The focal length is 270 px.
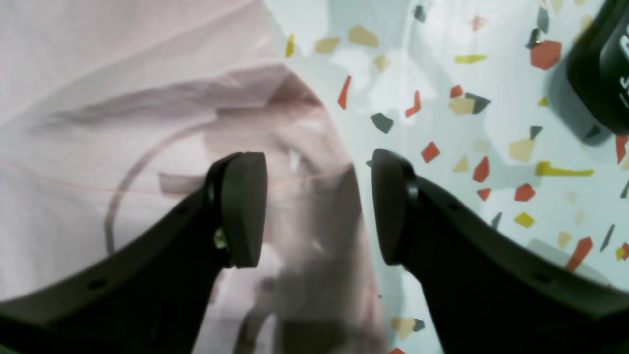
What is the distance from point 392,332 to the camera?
14.7 cm

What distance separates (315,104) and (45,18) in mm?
113

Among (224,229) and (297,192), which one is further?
(297,192)

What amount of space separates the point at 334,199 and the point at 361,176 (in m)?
0.02

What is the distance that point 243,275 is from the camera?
0.451ft

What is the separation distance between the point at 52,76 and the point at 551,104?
8.53 inches

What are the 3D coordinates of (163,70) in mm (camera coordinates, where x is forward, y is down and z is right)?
(111, -44, -63)

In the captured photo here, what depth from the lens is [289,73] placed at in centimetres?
11.6

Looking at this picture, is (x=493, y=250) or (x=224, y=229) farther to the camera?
(x=224, y=229)

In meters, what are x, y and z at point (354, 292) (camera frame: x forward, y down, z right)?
(0.141, 0.060, 0.021)

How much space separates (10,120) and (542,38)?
23.3 cm

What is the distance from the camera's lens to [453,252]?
0.07 m

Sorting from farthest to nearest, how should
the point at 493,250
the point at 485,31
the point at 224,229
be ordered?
1. the point at 485,31
2. the point at 224,229
3. the point at 493,250

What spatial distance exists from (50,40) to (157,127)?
0.169 ft

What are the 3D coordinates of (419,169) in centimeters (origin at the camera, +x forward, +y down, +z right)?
(12.8, -0.4, 4.9)

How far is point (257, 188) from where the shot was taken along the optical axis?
99mm

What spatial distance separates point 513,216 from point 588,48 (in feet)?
0.26

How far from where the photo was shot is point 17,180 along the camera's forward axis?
0.387 feet

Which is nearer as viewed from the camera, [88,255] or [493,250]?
[493,250]

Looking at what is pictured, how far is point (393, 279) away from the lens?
14.0cm

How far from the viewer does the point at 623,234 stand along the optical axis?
0.14 meters

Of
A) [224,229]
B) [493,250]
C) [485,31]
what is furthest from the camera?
[485,31]

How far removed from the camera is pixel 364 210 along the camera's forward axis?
0.430 feet
